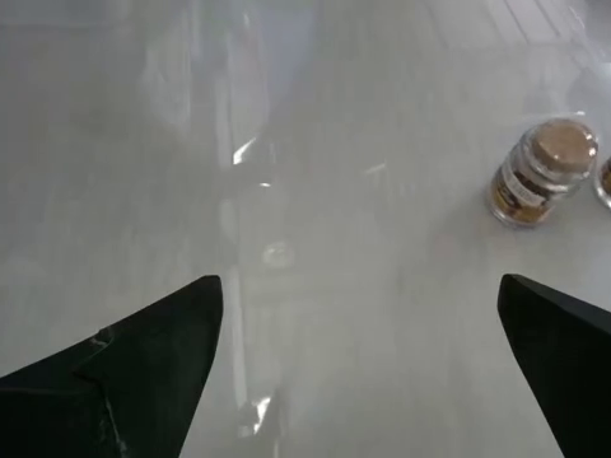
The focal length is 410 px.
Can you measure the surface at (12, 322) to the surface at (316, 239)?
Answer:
16.6cm
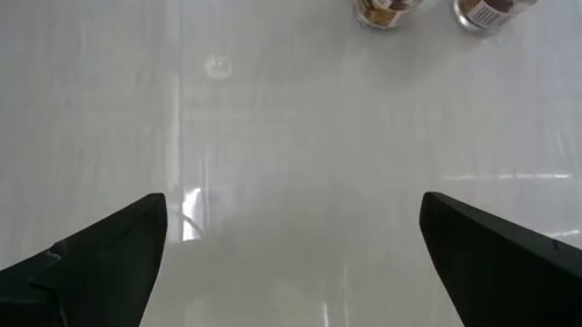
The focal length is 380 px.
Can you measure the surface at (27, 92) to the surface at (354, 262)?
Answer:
23.0cm
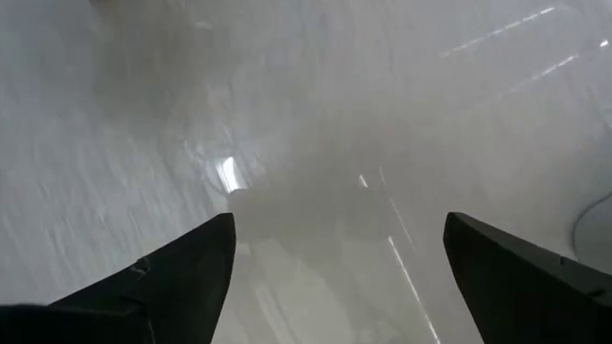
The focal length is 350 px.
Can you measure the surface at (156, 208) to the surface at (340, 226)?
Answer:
11.8cm
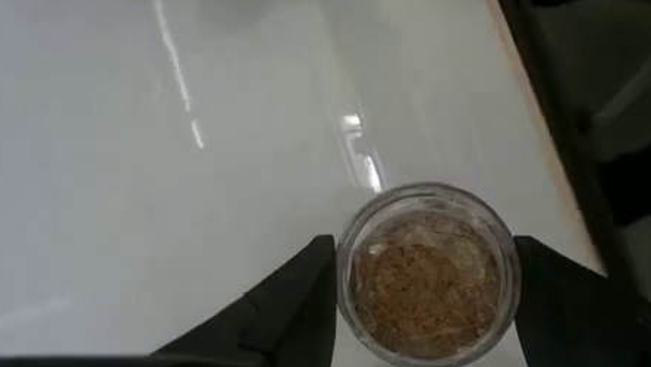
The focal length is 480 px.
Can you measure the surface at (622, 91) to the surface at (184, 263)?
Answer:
29.3cm
